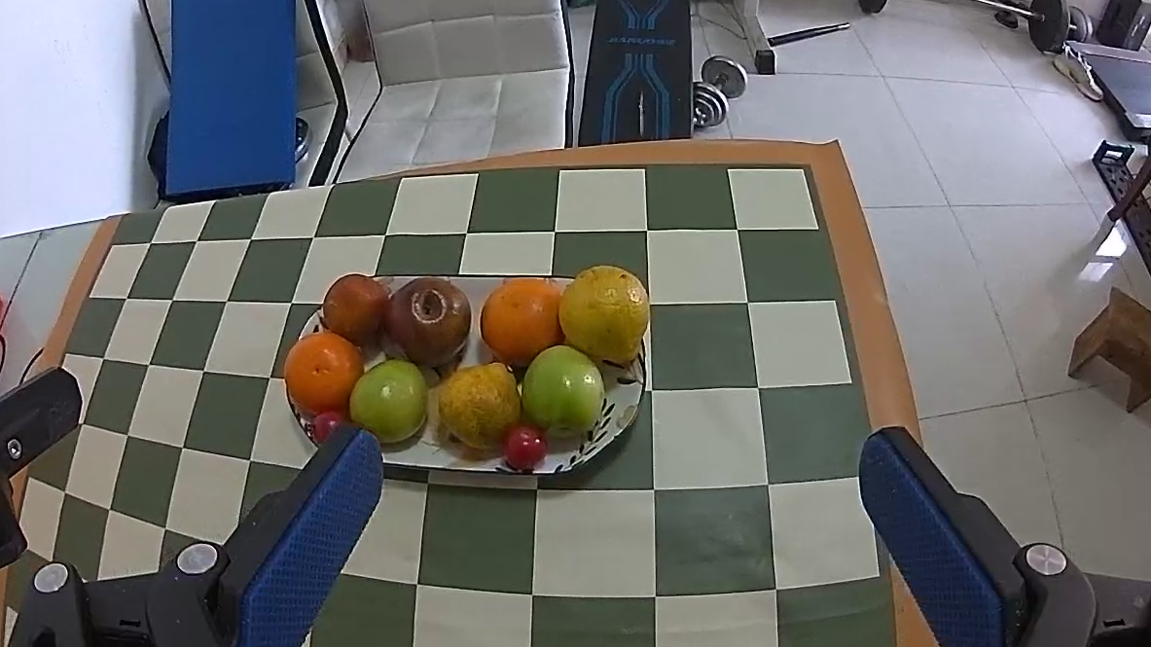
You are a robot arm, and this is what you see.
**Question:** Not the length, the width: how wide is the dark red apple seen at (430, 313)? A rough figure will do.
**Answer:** 0.06m

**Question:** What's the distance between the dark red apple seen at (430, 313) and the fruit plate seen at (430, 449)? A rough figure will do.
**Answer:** 0.10m

